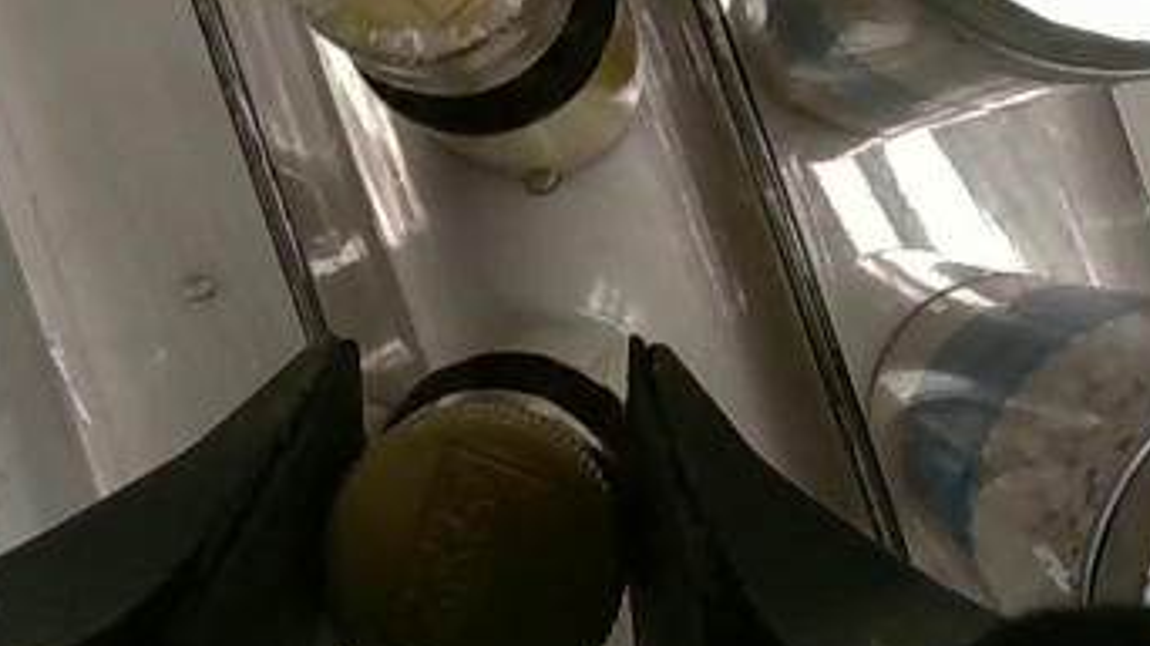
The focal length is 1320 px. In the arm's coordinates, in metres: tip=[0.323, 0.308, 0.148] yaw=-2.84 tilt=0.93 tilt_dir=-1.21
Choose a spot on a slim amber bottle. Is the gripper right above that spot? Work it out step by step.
Slim amber bottle: at (472, 563)
Spot straight below the gripper: (493, 375)
Offset right in the image ≈ 0.003 m
Offset up in the image ≈ -0.014 m
Image right, in the arm's axes = (cos(yaw), sin(yaw)) = (cos(-2.84), sin(-2.84)) = (-0.955, -0.297)
Image up, in the arm's axes = (-sin(yaw), cos(yaw)) = (0.297, -0.955)
Move = offset right × image right + offset up × image up = 0.003 × (-0.955, -0.297) + (-0.014) × (0.297, -0.955) = (-0.007, 0.012) m
Target = tip + move = (0.323, 0.308) + (-0.007, 0.012) = (0.316, 0.320) m
Length of the move = √((-0.007)² + 0.012²) = 0.014 m
Lined up (within 0.02 m)? 0.014 < 0.02, so yes
